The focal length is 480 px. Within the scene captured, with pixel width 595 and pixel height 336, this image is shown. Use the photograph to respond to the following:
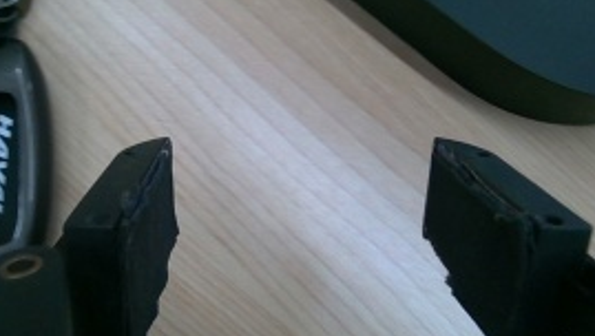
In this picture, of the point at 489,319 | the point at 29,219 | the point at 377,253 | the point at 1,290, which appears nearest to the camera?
the point at 1,290

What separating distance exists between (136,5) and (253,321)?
13.4 cm

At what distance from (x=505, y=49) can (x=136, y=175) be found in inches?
6.93

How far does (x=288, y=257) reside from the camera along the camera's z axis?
0.176 m

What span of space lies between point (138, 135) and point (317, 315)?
0.307 ft

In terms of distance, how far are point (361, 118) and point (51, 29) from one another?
0.130 metres

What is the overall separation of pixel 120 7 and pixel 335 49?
0.297ft

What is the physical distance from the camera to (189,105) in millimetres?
185

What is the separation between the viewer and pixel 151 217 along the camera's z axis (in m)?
0.079

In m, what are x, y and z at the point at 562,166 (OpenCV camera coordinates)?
(0.104, -0.001, 0.197)

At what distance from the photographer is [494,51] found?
17.4cm

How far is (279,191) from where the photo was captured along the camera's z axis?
182 millimetres

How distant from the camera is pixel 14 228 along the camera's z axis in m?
0.154

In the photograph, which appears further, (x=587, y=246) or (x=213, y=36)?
(x=213, y=36)

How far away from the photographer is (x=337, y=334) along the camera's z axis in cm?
17.2

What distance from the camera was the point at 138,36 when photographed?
18.9 cm

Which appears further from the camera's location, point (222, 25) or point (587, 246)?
point (222, 25)

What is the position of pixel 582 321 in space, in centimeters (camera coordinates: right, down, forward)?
(4.0, 2.1, 7.1)

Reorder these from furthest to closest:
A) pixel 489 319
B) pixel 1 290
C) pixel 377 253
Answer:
pixel 377 253
pixel 489 319
pixel 1 290

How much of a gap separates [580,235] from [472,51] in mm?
125

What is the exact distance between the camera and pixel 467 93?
0.656 feet

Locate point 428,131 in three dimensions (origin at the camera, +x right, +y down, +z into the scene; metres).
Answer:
(0.051, -0.015, 0.194)

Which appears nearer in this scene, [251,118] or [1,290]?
[1,290]
